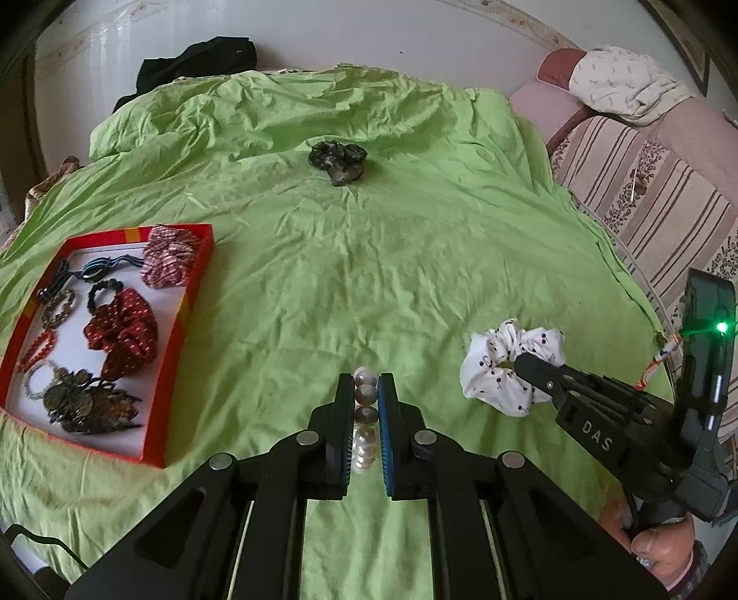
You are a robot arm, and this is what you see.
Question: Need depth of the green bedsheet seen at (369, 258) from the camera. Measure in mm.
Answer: 327

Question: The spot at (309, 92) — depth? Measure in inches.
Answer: 17.0

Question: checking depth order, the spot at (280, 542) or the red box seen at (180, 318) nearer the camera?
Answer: spot at (280, 542)

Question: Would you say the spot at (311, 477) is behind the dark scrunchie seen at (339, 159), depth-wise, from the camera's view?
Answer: No.

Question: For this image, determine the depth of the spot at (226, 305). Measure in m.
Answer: 0.250

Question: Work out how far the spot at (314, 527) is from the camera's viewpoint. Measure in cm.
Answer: 14.2

